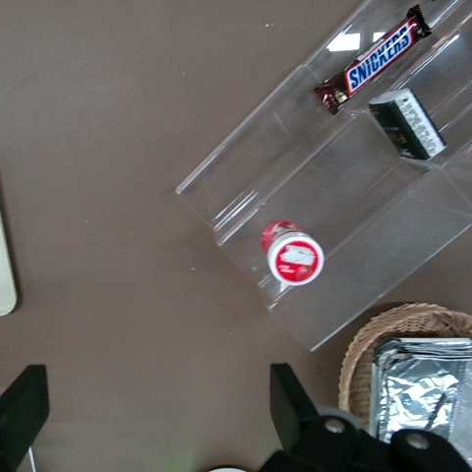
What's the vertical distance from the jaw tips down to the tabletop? 16.2 inches
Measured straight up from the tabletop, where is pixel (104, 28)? 0.0 inches
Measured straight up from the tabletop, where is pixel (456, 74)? 1.4 inches
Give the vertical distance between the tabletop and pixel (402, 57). 1.2 inches
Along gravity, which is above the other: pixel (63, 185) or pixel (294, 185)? pixel (294, 185)
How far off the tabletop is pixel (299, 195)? 1.1 inches
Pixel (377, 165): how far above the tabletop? 1.9 inches
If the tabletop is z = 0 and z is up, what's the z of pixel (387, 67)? 1.3 inches
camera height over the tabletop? 21.5 inches
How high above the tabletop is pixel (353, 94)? 1.9 inches
